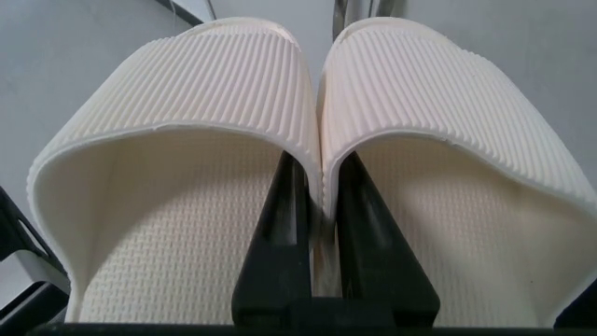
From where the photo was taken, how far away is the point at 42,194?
0.102 meters

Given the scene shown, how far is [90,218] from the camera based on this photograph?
12.5cm

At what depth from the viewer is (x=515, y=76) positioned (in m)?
0.226

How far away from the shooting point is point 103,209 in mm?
129

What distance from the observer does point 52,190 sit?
0.107 m

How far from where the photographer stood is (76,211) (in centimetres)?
12.0

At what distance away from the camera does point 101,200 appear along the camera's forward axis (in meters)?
0.128

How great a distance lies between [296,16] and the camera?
349mm
